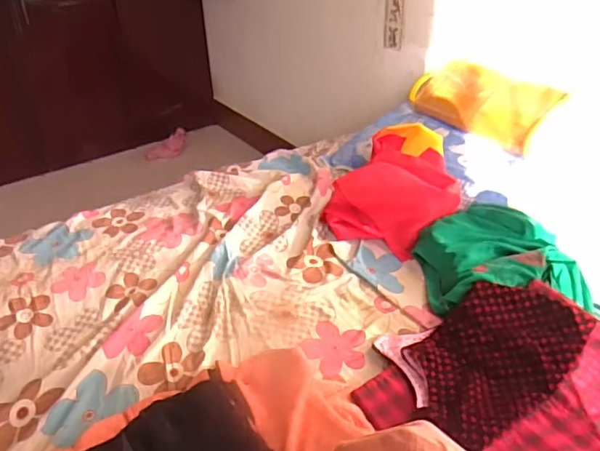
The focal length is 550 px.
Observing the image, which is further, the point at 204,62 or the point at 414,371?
the point at 204,62

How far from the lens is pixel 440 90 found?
1.208 meters

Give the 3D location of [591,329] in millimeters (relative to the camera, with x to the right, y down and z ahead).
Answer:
(412, 147, 782)

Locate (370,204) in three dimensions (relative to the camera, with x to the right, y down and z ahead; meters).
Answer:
(0.135, -0.041, 1.062)

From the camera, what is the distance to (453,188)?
1.020 meters

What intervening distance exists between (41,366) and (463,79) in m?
0.969

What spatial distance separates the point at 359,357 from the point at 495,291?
23.4 cm

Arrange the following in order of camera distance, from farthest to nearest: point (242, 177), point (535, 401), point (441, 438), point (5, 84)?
point (5, 84)
point (242, 177)
point (535, 401)
point (441, 438)

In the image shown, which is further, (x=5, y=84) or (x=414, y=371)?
(x=5, y=84)

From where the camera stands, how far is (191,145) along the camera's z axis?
2.382 m

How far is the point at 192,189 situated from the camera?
1237 millimetres

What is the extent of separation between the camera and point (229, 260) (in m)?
1.015

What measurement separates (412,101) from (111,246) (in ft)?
2.323

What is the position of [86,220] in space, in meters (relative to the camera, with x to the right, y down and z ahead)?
(-0.446, -0.010, 1.157)

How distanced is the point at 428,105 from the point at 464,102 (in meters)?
0.075

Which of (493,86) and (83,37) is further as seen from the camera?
(83,37)

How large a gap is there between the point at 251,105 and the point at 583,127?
1121 millimetres

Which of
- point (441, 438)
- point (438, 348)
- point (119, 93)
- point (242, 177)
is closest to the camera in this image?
point (441, 438)

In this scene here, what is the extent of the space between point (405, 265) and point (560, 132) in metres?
0.730

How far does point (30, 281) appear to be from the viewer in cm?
97.2

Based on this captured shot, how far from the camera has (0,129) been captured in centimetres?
209.1

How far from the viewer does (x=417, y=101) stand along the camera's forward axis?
1.220 meters

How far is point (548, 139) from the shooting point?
57.74 inches
